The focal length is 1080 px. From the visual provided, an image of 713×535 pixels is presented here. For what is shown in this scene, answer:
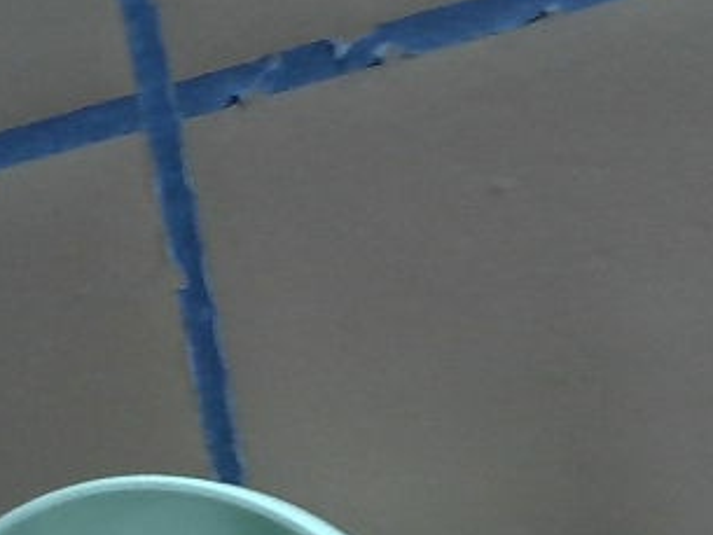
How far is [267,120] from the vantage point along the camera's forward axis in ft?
0.90

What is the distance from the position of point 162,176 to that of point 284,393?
0.07 m

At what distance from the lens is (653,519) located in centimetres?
25.5

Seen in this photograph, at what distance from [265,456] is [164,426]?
1.09 inches

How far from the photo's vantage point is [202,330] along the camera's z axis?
0.28 meters

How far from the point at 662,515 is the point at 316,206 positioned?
110mm

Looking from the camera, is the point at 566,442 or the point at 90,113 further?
the point at 90,113

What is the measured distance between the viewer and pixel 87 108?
0.927 ft

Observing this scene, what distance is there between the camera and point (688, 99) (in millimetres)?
257

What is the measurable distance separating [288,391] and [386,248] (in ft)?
0.14

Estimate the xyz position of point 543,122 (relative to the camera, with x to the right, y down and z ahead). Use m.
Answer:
(0.044, -0.034, 0.262)

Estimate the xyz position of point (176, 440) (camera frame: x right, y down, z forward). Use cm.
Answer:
(-4.7, 4.5, 27.6)

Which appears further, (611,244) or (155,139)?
(155,139)

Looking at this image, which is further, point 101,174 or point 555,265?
point 101,174

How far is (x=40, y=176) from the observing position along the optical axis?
284mm

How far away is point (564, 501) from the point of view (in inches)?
10.19

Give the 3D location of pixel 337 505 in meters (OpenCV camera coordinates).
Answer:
(-0.005, 0.060, 0.268)

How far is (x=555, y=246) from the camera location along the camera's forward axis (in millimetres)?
261

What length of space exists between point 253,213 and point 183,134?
2.8 cm

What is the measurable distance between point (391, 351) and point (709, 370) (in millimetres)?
73

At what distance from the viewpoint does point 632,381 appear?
0.844 ft
